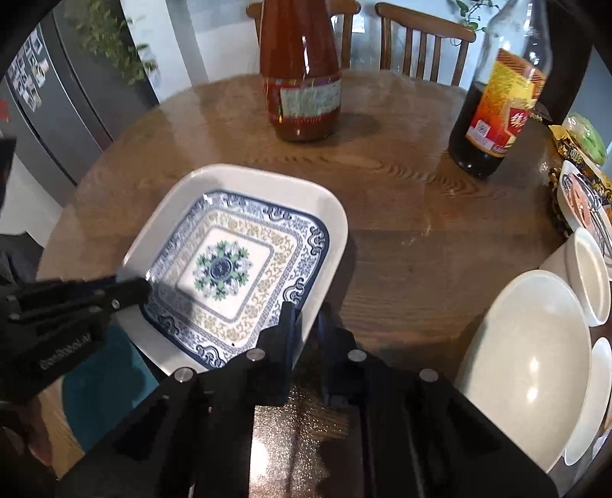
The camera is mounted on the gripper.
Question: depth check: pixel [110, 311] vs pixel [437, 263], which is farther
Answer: pixel [437, 263]

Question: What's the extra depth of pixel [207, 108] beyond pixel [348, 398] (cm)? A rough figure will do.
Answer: 20

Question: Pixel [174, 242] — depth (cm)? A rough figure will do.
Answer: 16

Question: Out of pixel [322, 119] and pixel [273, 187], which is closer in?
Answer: pixel [273, 187]

